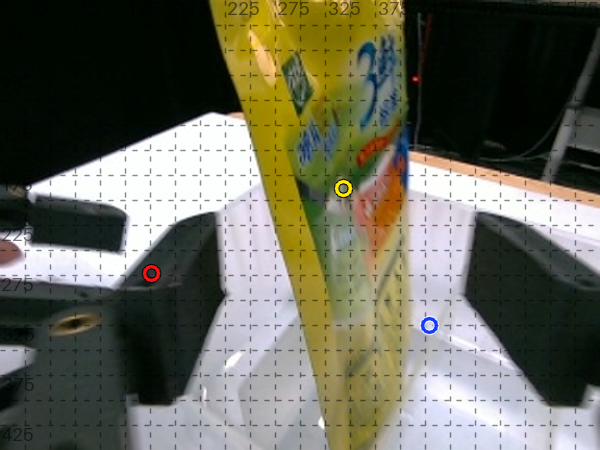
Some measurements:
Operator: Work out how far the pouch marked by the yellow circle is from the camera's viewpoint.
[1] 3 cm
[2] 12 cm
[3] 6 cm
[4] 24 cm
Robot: 2
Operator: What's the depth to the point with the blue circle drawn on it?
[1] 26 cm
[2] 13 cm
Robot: 1
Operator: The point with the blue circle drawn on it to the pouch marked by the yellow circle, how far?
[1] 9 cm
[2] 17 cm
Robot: 2
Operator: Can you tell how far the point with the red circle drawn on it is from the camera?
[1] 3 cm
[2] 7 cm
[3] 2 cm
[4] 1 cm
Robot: 2
